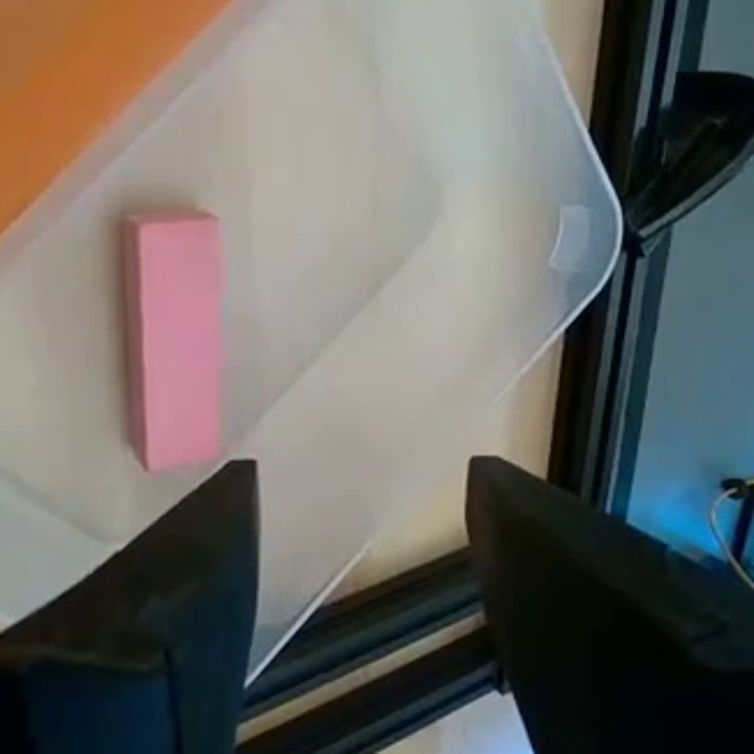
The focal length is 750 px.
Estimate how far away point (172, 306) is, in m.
0.213
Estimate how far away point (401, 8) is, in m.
0.233
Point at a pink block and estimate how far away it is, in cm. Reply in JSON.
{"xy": [174, 336], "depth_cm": 21.6}
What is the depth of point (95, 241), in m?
0.211
